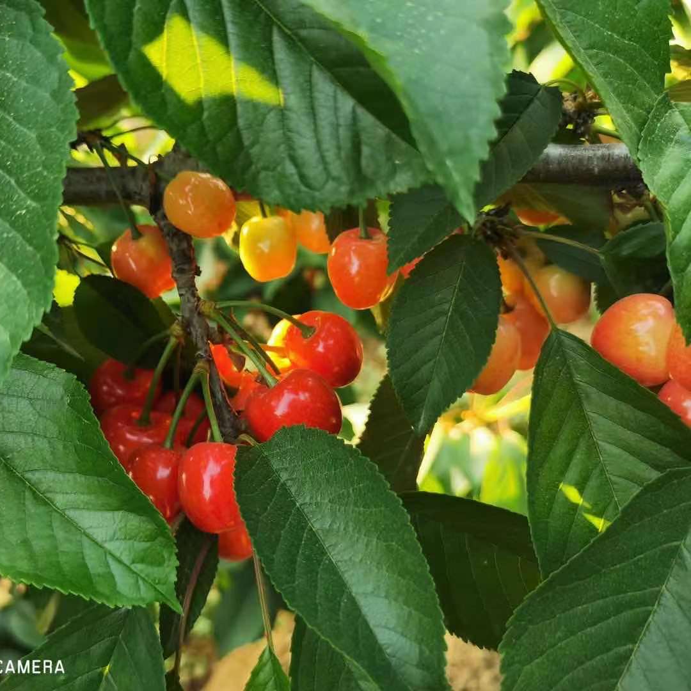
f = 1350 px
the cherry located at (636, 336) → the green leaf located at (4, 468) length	158 mm
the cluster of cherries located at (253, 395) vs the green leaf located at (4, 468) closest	the green leaf
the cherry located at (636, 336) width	23 mm
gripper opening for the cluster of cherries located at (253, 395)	70 mm
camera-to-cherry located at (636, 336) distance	332 mm
